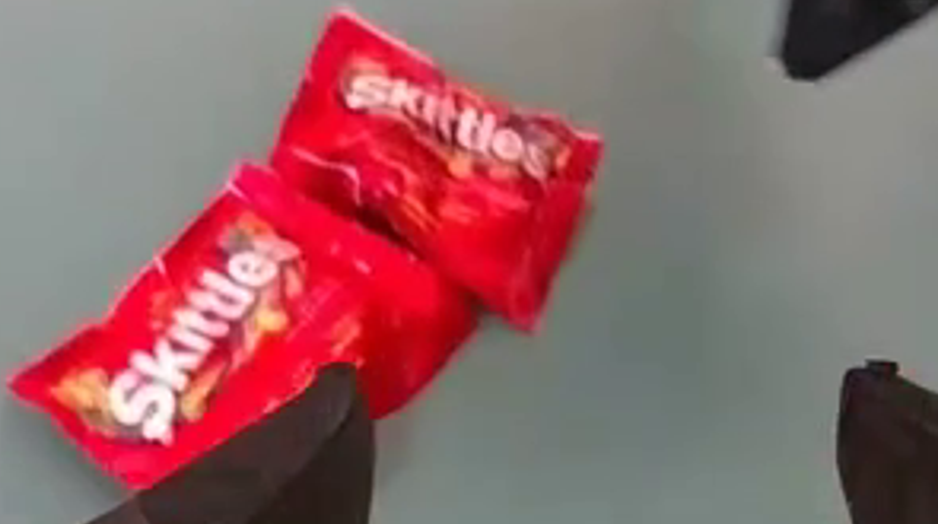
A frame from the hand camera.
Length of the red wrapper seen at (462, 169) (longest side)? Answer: 3.1 inches
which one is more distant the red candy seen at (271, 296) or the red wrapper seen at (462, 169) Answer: The red wrapper
